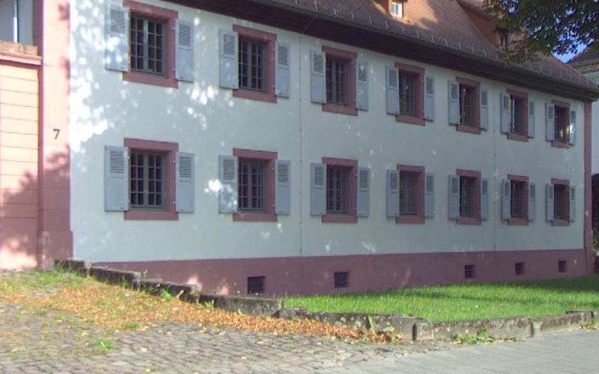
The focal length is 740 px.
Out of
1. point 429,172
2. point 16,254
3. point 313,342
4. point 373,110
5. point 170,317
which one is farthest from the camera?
point 429,172

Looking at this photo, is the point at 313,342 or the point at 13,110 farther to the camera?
the point at 13,110

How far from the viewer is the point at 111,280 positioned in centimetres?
1324

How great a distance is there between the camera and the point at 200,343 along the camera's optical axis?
326 inches

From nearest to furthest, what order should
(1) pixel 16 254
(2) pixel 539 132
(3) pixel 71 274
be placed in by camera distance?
(3) pixel 71 274 < (1) pixel 16 254 < (2) pixel 539 132

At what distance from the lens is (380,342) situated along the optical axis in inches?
354

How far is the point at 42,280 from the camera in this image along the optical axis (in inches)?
524

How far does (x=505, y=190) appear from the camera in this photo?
85.6 feet

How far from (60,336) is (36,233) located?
7.27 m

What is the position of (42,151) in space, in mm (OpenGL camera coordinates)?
(-5232, 698, -14963)

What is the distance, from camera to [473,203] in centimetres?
2529

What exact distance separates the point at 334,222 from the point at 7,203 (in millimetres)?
8982

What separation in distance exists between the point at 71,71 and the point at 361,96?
8.78m

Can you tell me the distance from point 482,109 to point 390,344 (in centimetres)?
1784

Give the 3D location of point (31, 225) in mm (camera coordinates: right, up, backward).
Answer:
(-5475, -776, -14925)

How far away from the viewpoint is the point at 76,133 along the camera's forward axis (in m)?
15.4

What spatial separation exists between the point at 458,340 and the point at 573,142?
22146mm

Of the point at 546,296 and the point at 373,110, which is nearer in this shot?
the point at 546,296

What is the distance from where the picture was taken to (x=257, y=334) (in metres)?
9.05

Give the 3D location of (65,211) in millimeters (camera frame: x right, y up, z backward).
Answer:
(-4854, -504, -15174)

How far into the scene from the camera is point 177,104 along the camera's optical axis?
17.2 meters

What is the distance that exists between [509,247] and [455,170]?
159 inches
